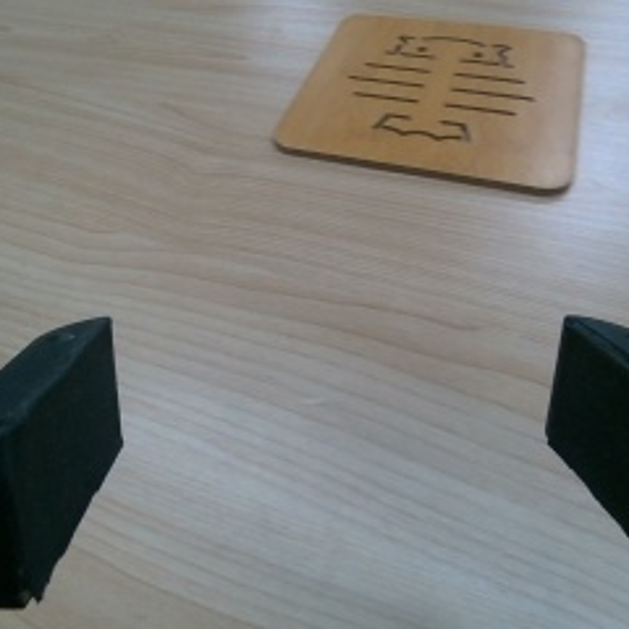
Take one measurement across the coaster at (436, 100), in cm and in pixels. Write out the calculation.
True span ≈ 13.9 cm
Edges: (310, 73), (576, 116)
Span in pixels = √((576 − 310)² + (116 − 73)²) = 269 px
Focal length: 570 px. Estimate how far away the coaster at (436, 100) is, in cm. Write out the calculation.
Distance = focal length × true span ÷ span in pixels = 570 × 13.9 ÷ 269 = 29.5 cm
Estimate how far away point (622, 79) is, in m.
0.294
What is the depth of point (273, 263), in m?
0.234
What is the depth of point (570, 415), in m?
0.091
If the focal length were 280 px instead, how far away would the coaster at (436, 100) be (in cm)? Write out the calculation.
Distance = focal length × true span ÷ span in pixels = 280 × 13.9 ÷ 269 = 14.5 cm
